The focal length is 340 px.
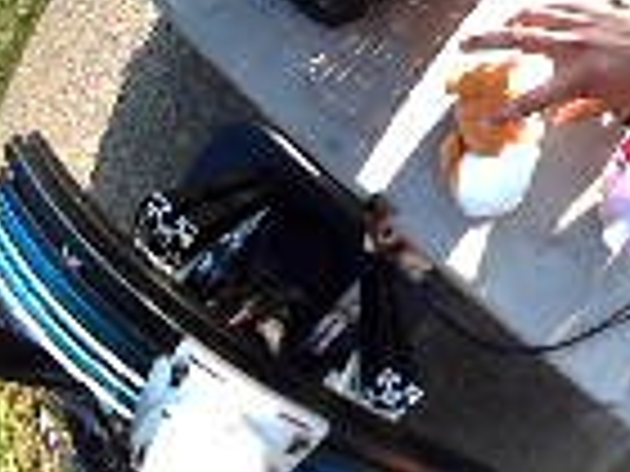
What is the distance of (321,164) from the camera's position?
40.6 cm

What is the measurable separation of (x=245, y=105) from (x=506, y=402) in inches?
48.99

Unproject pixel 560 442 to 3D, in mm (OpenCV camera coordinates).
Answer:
(938, 906, 1016)

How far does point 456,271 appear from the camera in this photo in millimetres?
412

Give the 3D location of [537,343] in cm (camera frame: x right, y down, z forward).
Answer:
(32.5, 17.0, 42.5)

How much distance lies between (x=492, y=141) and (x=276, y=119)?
238mm

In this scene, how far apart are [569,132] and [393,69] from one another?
231mm

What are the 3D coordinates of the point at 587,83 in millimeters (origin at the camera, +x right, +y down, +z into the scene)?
(175, -117, 174)

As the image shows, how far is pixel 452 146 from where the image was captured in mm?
338

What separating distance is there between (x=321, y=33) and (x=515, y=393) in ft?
3.942

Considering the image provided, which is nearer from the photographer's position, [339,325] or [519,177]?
[519,177]

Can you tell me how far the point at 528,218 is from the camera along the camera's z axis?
0.372m

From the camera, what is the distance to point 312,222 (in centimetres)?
59.7

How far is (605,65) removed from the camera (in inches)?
6.16

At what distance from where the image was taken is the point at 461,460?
0.296 m

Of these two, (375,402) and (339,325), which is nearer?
(375,402)

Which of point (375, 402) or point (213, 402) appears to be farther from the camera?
point (375, 402)

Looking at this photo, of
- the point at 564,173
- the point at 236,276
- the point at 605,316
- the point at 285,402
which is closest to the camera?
the point at 285,402

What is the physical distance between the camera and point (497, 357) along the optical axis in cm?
95.0

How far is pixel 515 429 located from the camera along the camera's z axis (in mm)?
1019

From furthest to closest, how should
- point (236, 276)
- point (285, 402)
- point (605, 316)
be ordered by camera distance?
1. point (236, 276)
2. point (605, 316)
3. point (285, 402)

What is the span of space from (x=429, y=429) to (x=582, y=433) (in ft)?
2.396

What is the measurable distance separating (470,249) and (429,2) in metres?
0.303
